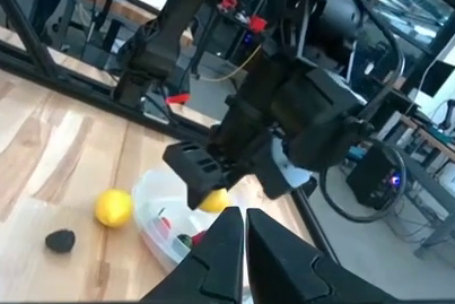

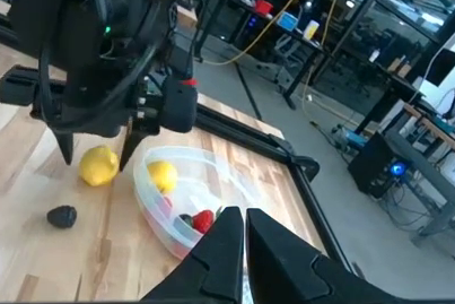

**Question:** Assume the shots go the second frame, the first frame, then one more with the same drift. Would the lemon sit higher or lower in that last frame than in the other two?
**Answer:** Lower.

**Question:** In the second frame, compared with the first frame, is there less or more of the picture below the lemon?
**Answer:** More.

